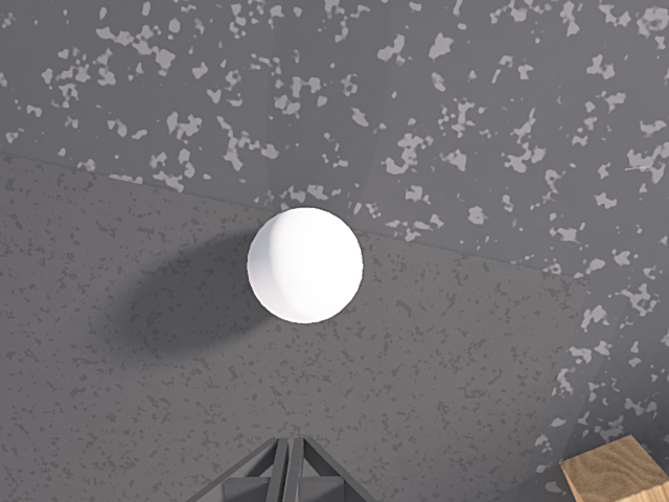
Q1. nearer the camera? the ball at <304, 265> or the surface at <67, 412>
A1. ball at <304, 265>

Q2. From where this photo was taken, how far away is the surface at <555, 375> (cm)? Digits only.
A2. 24

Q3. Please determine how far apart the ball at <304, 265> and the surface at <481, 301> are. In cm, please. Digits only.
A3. 8

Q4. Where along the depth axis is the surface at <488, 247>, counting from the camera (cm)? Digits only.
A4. 22

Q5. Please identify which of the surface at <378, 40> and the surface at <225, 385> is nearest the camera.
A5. surface at <378, 40>

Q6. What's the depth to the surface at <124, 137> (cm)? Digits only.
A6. 22

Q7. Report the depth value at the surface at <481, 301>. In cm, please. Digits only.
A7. 23

